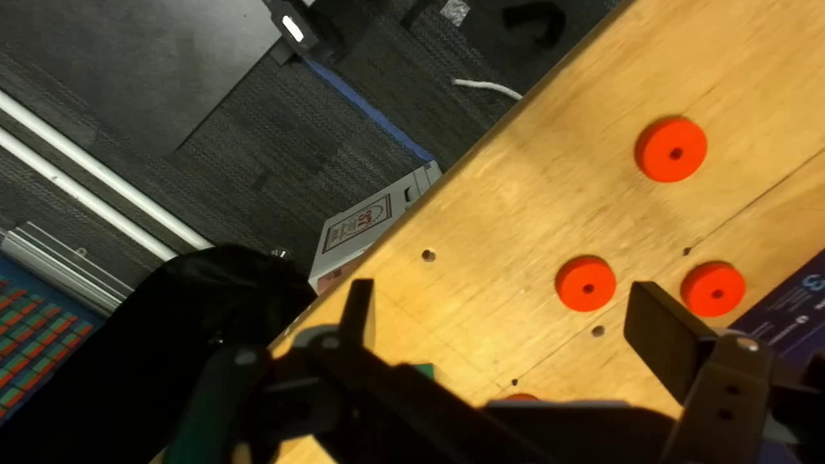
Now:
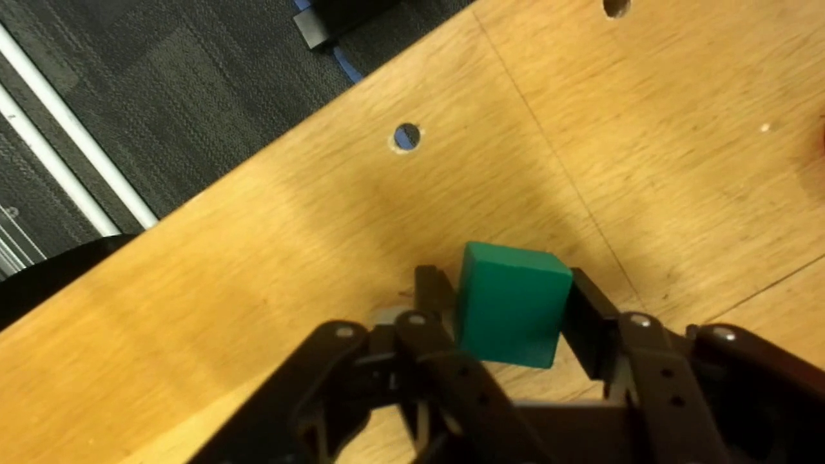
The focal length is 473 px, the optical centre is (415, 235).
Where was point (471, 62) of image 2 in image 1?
hidden
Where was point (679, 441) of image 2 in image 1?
on the gripper
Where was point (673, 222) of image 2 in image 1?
[487, 340]
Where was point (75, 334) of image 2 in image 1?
hidden
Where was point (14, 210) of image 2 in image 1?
[82, 250]
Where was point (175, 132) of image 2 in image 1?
[188, 158]
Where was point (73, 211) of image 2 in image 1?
[128, 241]
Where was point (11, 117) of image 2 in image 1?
[54, 178]
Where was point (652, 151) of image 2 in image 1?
[466, 313]
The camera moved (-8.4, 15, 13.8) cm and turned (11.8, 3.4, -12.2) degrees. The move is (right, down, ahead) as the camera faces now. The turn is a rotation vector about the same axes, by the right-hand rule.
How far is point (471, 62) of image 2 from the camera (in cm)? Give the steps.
Match in image 1: hidden, so can't triangulate
Depth ≈ 15.6 cm
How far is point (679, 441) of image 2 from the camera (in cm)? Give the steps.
Match in image 1: it moves with the camera, so can't triangulate
Depth ≈ 7.5 cm
